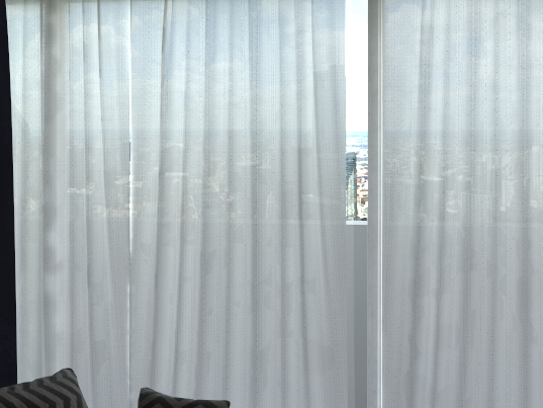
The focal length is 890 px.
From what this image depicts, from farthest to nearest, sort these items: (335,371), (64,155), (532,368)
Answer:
1. (64,155)
2. (335,371)
3. (532,368)

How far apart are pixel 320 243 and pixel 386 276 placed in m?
0.37

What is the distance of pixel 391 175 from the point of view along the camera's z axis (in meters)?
4.19

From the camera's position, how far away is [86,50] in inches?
180

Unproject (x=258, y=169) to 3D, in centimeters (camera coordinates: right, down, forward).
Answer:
(-6, -17, 437)

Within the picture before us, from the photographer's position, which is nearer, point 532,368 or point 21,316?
point 532,368

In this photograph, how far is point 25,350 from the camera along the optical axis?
4784 millimetres

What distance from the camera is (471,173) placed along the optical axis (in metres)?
4.06

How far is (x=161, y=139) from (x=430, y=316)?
1568 millimetres

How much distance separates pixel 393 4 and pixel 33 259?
2264mm

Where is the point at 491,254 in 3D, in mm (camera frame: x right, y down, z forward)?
(1020, 235, 4091)

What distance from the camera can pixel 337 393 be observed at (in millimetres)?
4374

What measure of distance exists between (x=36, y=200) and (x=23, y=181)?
0.12 meters

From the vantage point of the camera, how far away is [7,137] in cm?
467

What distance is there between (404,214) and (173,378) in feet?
4.68

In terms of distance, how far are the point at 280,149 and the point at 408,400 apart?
4.38 feet

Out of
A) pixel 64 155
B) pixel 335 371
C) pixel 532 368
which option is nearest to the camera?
pixel 532 368

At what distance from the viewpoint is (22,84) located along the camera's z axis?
4.70 m

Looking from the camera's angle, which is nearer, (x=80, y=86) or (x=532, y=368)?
(x=532, y=368)

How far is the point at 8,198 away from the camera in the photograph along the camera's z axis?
4.69 m

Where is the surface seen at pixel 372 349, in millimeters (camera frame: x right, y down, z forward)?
(496, 710, 4392)

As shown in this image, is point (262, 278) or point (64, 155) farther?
point (64, 155)

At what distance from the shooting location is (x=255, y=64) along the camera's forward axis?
171 inches
